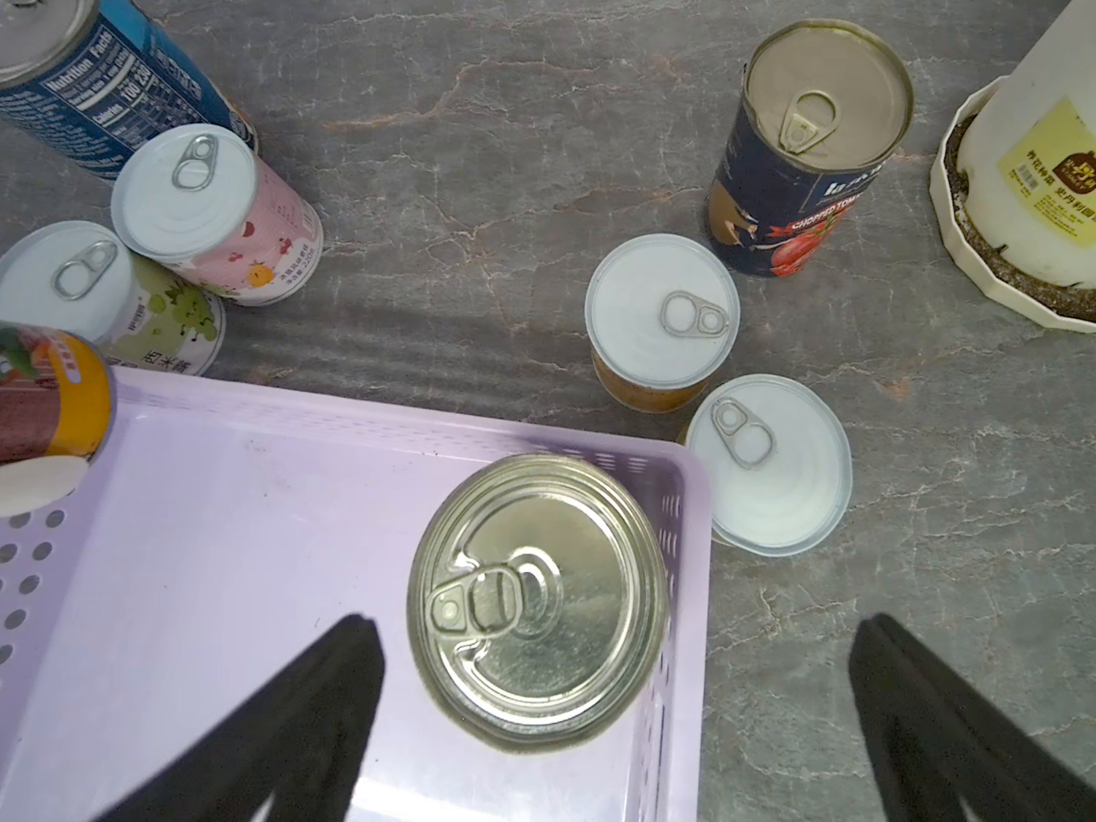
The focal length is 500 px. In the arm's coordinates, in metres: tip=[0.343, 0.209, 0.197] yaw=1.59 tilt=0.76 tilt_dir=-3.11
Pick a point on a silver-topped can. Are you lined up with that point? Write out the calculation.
Silver-topped can: pixel (540, 571)
Where the gripper would land if it went straight down: (614, 598)
Offset right in the picture ≈ -0.025 m
Offset up in the picture ≈ 0.007 m
Picture right, in the arm's axes = (cos(yaw), sin(yaw)) = (cos(1.59), sin(1.59)) = (-0.019, 1.000)
Picture up, in the arm's axes = (-sin(yaw), cos(yaw)) = (-1.000, -0.019)
Move = offset right × picture right + offset up × picture up = -0.025 × (-0.019, 1.000) + 0.007 × (-1.000, -0.019) = (-0.007, -0.025) m
Goal = tip + move = (0.343, 0.209) + (-0.007, -0.025) = (0.336, 0.184) m
Length of the move = √((-0.007)² + (-0.025)²) = 0.026 m
Lined up (within 0.02 m)? 0.026 ≥ 0.02, so no
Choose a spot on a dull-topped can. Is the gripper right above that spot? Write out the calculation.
Dull-topped can: pixel (206, 210)
Where the gripper would land if it went straight down: (614, 598)
Offset right in the picture ≈ -0.212 m
Offset up in the picture ≈ 0.162 m
Picture right, in the arm's axes = (cos(yaw), sin(yaw)) = (cos(1.59), sin(1.59)) = (-0.019, 1.000)
Picture up, in the arm's axes = (-sin(yaw), cos(yaw)) = (-1.000, -0.019)
Move = offset right × picture right + offset up × picture up = -0.212 × (-0.019, 1.000) + 0.162 × (-1.000, -0.019) = (-0.158, -0.215) m
Goal = tip + move = (0.343, 0.209) + (-0.158, -0.215) = (0.185, -0.006) m
Length of the move = √((-0.158)² + (-0.215)²) = 0.267 m
Lined up (within 0.02 m)? 0.267 ≥ 0.02, so no
